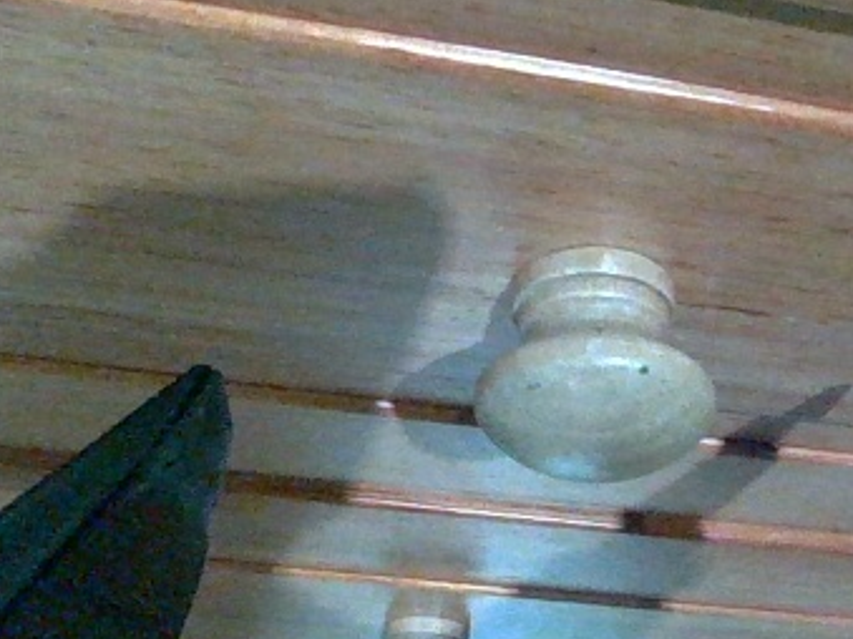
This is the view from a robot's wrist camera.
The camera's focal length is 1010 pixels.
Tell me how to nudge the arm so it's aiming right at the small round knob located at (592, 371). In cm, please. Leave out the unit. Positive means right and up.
-0.4, +1.1

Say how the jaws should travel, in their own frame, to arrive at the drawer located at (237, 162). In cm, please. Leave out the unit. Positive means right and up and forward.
-3.5, +2.8, +0.2

